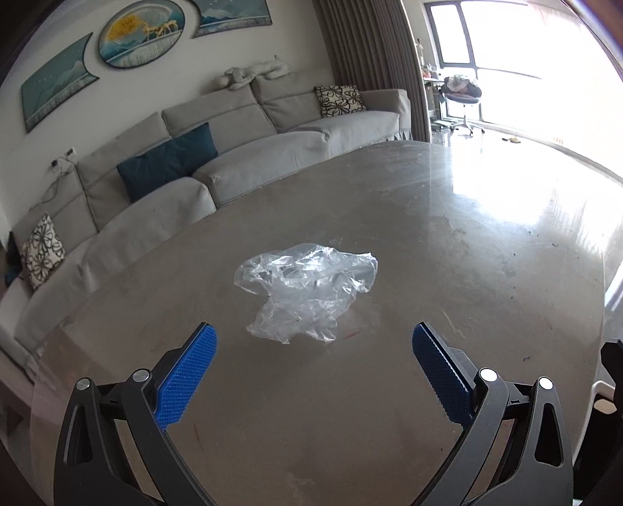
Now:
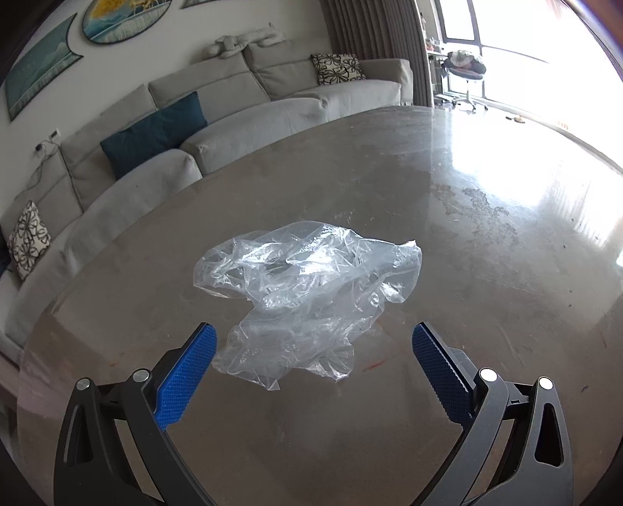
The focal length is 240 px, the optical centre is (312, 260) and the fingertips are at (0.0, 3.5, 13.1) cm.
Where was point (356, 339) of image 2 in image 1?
[338, 316]
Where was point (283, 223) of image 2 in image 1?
[292, 245]
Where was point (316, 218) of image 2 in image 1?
[315, 241]
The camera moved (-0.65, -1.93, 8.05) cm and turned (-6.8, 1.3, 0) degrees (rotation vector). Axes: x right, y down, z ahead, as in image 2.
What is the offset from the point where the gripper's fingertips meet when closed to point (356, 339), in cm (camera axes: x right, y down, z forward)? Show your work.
In image 1: (338, 316)
Lens distortion: small
With the camera's turn undone = (338, 316) rotated by (6.8, -1.3, 0) degrees = (332, 287)
Disparity in y = 287 - 339 = -52 px
Pixels from centre = 287 - 260 = 27 px
Depth = (focal length × move down - pixels from centre × move ahead) / disparity = (240 × (-1.93) - 27 × 8.05) / (-52) = (-463.2 - 217.35) / (-52) = -680.55 / (-52) = 13.1 cm
Right of the camera ≈ 2.5 cm
Down from the camera ≈ 4.5 cm
Offset = (right, down, depth) - fingertips = (2.5, 4.5, 13.1) - (0.0, 3.5, 13.1) = (2.5, 1.0, 0.0) cm
Between the fingers? maybe
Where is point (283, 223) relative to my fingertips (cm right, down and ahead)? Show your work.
In image 1: (292, 245)
Lens distortion: small
With the camera's turn undone = (292, 245) rotated by (6.8, -1.3, 0) degrees = (286, 216)
Disparity in y = 216 - 223 = -7 px, too small to triangulate
Depth by eye ≈ 24.3 cm
Right of the camera = (x - centre x) × depth / focal length = (283 - 312) × 24.3 / 240 = -2.9 cm
Down from the camera = (y - centre y) × depth / focal length = (223 - 260) × 24.3 / 240 = -3.7 cm
Offset = (right, down, depth) - fingertips = (-2.9, -3.7, 24.3) - (0.0, 3.5, 13.1) = (-2.9, -7.2, 11.2) cm
Between the fingers? no
